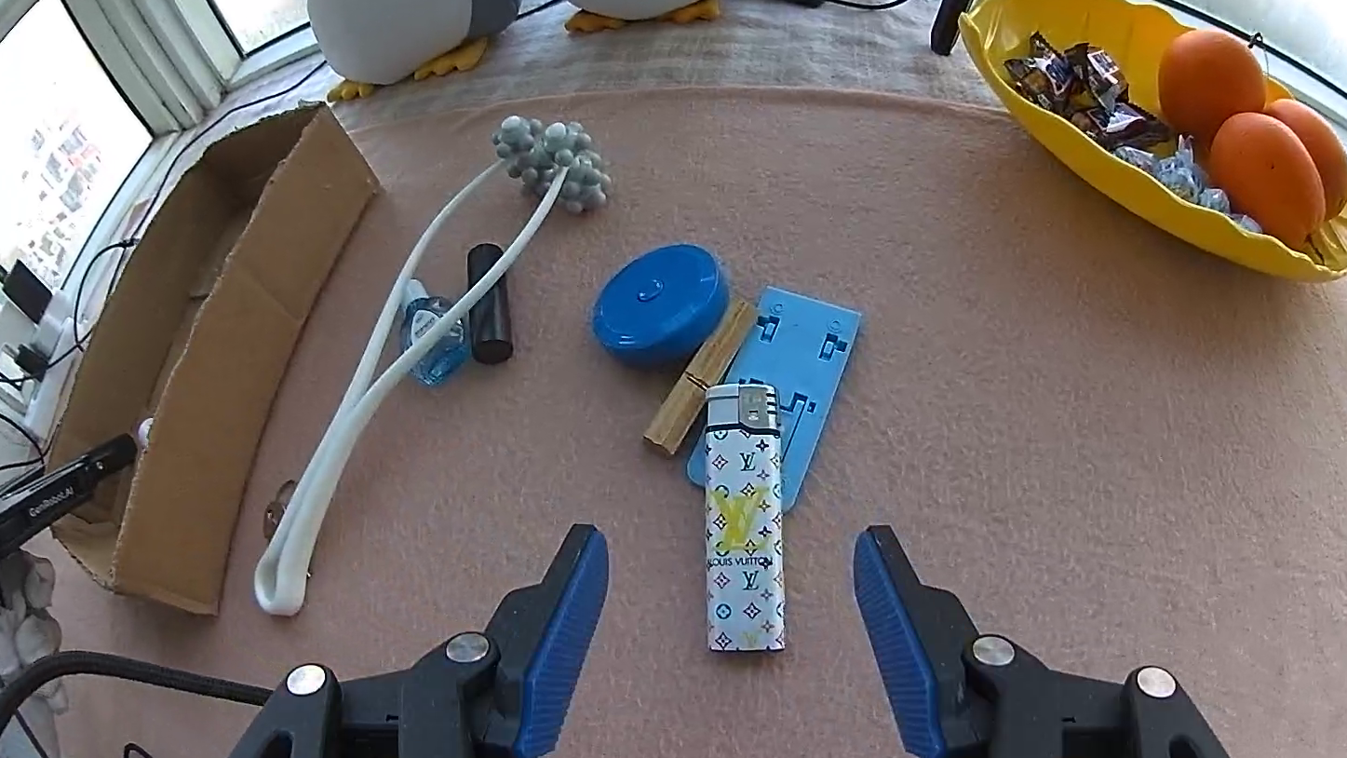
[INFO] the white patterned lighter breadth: 0.022 meters
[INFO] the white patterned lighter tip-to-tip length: 0.080 meters
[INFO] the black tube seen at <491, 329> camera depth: 0.203 meters
